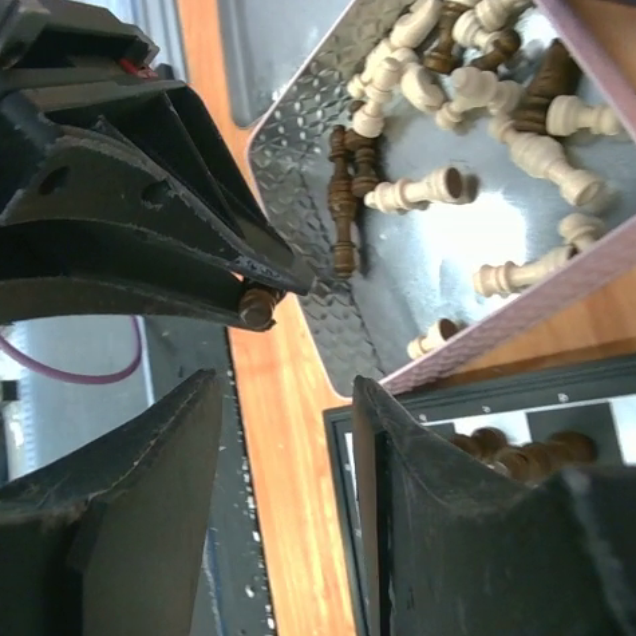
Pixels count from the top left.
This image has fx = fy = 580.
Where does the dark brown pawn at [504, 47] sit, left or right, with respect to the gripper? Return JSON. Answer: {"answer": "right"}
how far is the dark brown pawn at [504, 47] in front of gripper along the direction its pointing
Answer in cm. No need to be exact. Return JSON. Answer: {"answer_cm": 17}
